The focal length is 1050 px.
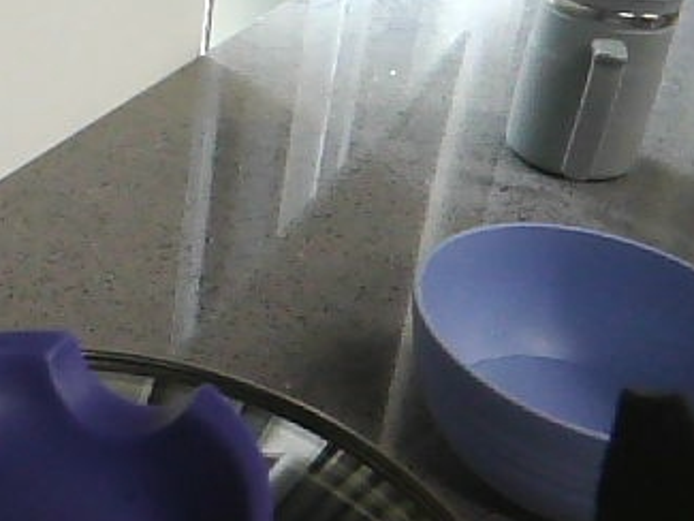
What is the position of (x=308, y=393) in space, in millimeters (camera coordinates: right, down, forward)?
(-17, 58, 465)

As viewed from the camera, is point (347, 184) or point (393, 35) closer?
point (347, 184)

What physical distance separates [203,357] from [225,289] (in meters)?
0.055

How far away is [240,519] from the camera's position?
0.149m

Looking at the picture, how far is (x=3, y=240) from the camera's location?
1.713 ft

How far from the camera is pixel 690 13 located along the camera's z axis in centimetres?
104.5

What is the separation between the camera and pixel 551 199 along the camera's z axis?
0.657 meters

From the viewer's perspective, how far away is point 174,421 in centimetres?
15.6

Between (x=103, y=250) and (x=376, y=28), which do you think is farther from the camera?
(x=376, y=28)

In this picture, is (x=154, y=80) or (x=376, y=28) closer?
(x=154, y=80)

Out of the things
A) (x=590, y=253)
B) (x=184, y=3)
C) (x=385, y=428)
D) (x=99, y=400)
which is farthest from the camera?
(x=184, y=3)

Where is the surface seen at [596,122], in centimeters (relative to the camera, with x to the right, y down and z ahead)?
(15.3, -8.5, 65.4)

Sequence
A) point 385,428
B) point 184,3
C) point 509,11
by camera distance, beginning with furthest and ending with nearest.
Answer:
point 509,11, point 184,3, point 385,428

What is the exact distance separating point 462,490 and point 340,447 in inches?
8.14

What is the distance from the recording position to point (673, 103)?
32.63 inches

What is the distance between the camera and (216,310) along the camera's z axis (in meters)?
0.504

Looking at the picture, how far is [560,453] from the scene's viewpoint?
38.1cm

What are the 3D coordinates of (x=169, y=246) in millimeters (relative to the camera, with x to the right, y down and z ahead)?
(-92, -7, 544)

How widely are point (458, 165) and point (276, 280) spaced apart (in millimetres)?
193

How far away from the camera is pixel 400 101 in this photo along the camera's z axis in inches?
29.62

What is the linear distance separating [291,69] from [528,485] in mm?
443

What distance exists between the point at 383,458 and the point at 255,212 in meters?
0.365

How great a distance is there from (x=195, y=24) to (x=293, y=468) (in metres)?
0.554
